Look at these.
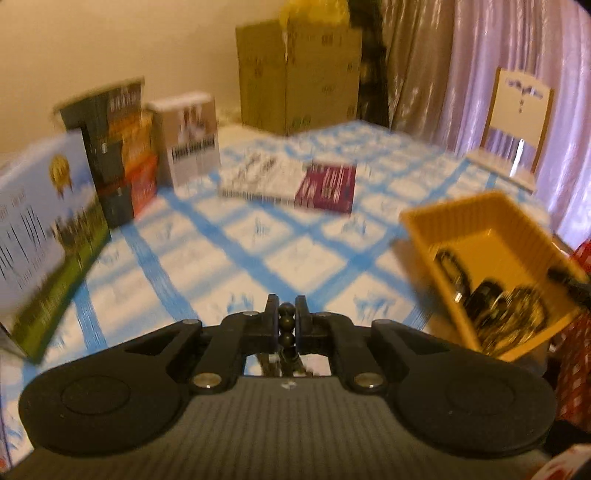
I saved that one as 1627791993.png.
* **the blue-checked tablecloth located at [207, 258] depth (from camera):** 37.9cm.
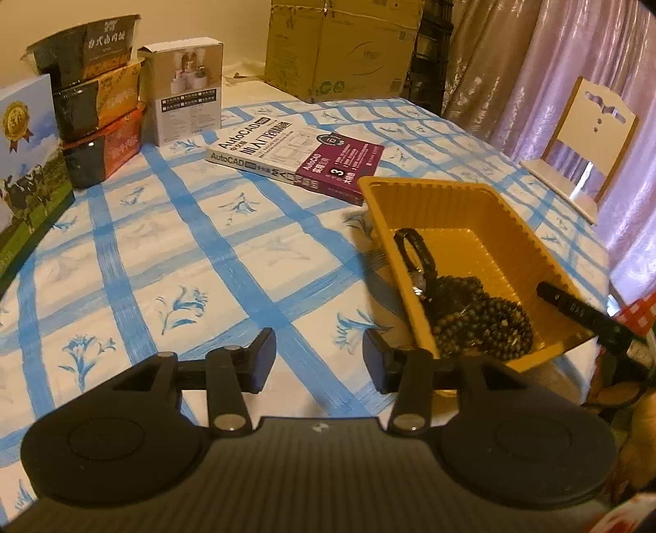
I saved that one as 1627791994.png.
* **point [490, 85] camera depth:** 129.0cm.
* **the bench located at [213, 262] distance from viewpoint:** 30.1cm.
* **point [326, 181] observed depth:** 41.0cm.
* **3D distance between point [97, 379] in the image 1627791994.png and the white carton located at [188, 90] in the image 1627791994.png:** 46.5cm.
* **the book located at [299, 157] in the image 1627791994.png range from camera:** 44.6cm.
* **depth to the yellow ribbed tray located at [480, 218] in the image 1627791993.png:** 37.5cm.
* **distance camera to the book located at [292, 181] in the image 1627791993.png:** 53.6cm.
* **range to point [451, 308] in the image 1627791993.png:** 24.5cm.
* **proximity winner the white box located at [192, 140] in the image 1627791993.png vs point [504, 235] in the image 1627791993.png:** Point [504, 235] in the image 1627791993.png.
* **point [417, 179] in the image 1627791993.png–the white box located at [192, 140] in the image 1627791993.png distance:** 53.4cm.
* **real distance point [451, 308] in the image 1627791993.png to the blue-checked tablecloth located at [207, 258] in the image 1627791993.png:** 31.9cm.
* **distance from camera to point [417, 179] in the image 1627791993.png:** 62.0cm.
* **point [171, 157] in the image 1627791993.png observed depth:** 51.8cm.
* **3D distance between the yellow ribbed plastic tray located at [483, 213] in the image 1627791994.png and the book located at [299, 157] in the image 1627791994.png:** 28.4cm.
